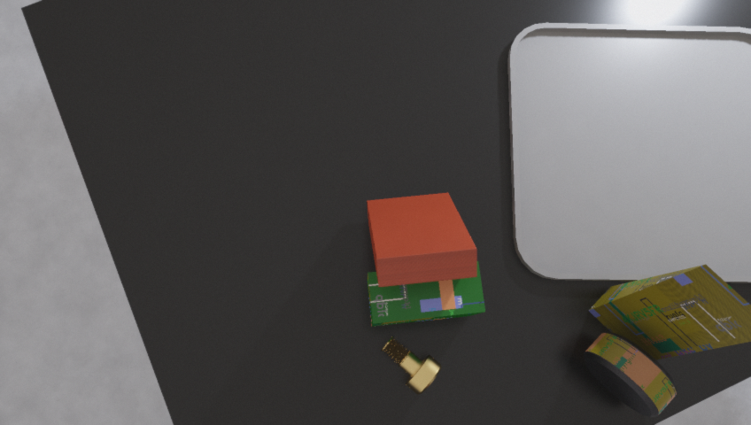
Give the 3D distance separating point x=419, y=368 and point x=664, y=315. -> 23 cm
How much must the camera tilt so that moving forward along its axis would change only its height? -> 12°
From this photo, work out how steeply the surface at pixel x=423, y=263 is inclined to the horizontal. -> 35°
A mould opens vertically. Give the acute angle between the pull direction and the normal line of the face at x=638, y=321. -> 79°
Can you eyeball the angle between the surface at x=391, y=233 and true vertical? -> 35°
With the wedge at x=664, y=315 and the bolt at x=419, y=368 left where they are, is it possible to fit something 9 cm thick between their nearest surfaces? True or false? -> true
